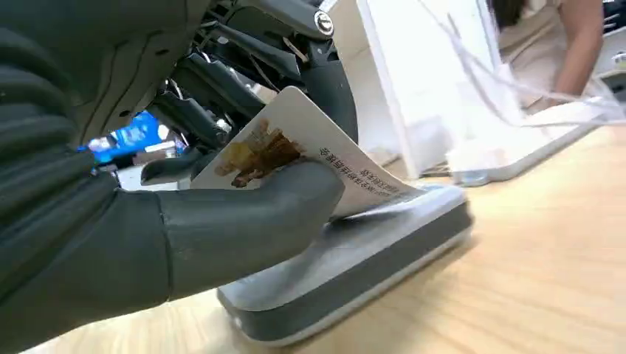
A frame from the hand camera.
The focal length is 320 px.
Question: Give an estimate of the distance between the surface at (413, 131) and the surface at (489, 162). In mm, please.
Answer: Around 87mm.

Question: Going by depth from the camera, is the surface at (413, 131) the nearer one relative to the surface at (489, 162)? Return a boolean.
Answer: false

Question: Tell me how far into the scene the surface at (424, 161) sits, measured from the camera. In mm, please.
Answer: 305mm.

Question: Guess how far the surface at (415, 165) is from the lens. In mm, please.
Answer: That's 301mm.

